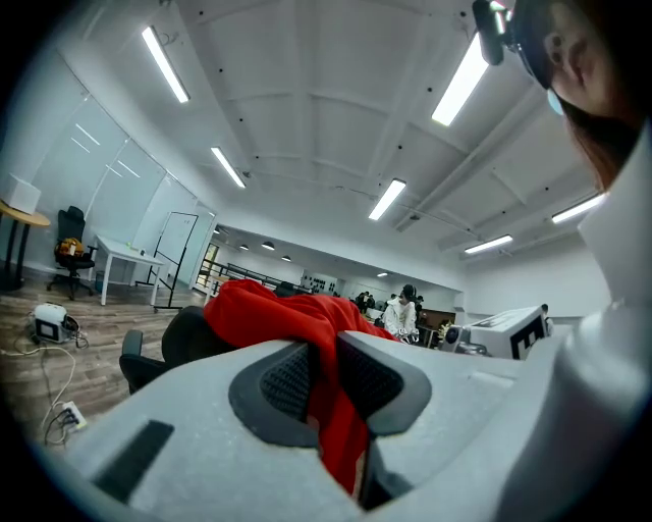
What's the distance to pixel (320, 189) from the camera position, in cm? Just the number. 388.9
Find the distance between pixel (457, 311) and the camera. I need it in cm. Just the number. 407.7
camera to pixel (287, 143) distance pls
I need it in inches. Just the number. 107.7
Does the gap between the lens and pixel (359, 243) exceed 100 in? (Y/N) Y
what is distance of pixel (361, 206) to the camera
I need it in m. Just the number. 4.107
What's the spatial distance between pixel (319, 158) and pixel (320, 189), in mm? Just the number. 939
